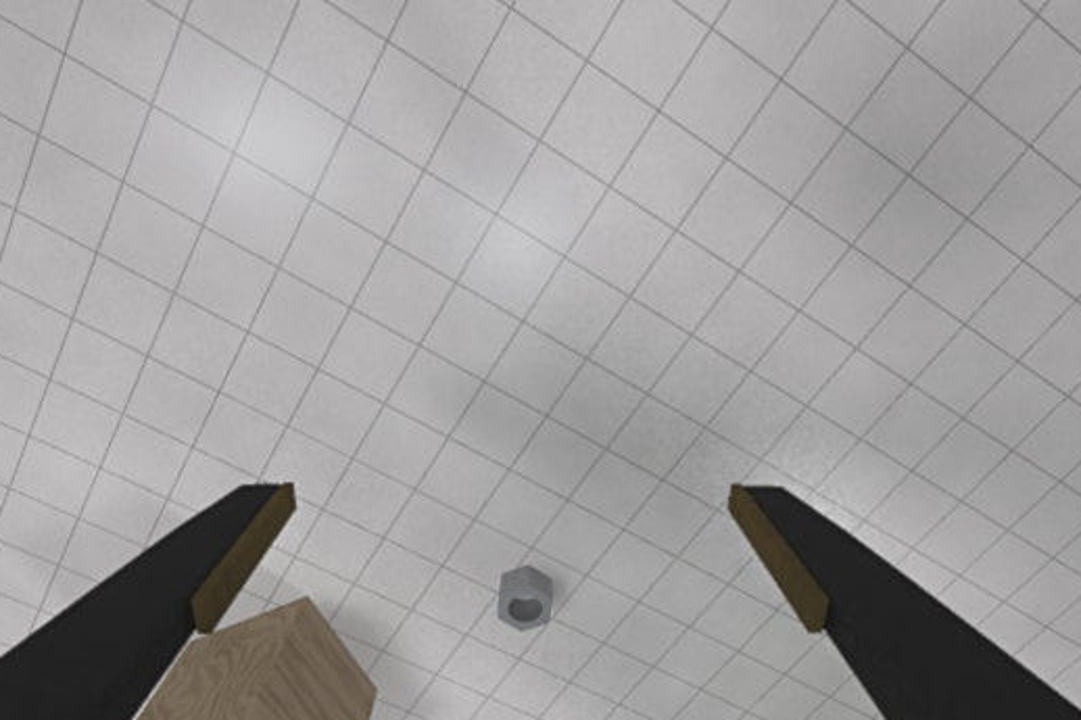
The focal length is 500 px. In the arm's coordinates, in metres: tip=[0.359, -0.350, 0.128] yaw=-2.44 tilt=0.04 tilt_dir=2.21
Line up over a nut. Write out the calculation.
Nut: at (524, 608)
Spot straight below the gripper: (514, 377)
Offset right in the image ≈ 0.004 m
Offset up in the image ≈ -0.078 m
Image right, in the arm's axes = (cos(yaw), sin(yaw)) = (cos(-2.44), sin(-2.44)) = (-0.764, -0.645)
Image up, in the arm's axes = (-sin(yaw), cos(yaw)) = (0.645, -0.764)
Move = offset right × image right + offset up × image up = 0.004 × (-0.764, -0.645) + (-0.078) × (0.645, -0.764) = (-0.053, 0.057) m
New position = tip + move = (0.359, -0.350) + (-0.053, 0.057) = (0.306, -0.293) m
Length of the move = √((-0.053)² + 0.057²) = 0.078 m
Lined up already (within 0.02 m)? 0.078 ≥ 0.02, so no
